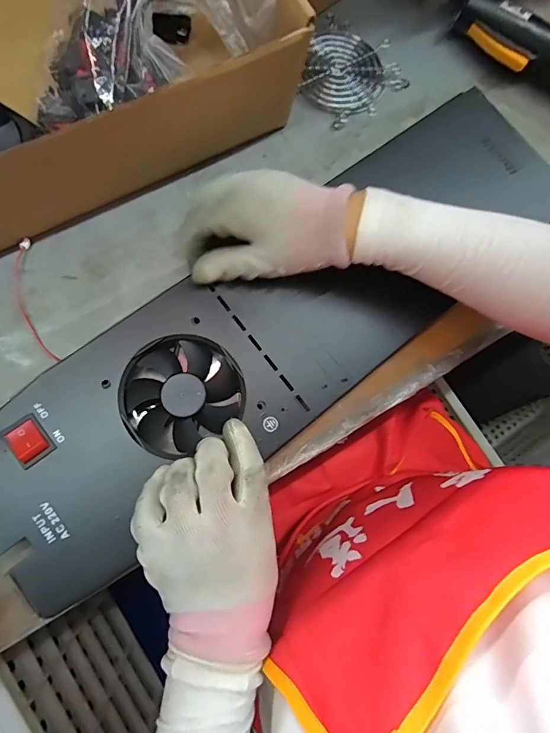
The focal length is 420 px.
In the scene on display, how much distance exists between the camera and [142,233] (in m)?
0.357

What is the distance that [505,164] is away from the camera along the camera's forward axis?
0.427 m

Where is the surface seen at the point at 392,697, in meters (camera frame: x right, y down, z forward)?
(0.054, 0.155, 0.203)

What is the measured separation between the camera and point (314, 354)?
1.101ft

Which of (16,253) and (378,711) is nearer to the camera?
(378,711)

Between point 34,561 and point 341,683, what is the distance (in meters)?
0.205

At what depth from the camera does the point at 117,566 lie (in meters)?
0.281

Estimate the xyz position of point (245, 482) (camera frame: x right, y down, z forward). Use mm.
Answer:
(-21, 76, 276)

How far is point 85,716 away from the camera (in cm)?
45.6

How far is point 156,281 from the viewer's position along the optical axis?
0.344 meters

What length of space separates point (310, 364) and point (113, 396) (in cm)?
15.3

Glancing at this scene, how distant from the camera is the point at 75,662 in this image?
19.69 inches

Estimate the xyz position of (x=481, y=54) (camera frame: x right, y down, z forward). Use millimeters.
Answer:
(213, -326, 445)

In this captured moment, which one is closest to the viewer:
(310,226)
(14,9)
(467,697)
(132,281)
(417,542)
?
(467,697)

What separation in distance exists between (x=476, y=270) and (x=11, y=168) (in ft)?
1.155

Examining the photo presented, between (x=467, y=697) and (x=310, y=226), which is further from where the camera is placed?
(x=310, y=226)

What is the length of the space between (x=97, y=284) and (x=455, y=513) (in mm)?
319

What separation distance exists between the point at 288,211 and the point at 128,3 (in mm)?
197

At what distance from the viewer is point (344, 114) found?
0.408 meters

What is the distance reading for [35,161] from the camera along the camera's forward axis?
1.003 feet

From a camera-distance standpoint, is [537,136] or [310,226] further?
[537,136]

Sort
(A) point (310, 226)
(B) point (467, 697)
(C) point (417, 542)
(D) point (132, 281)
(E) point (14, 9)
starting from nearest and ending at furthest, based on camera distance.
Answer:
(B) point (467, 697), (C) point (417, 542), (A) point (310, 226), (D) point (132, 281), (E) point (14, 9)

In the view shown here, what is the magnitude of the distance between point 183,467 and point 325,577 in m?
0.130
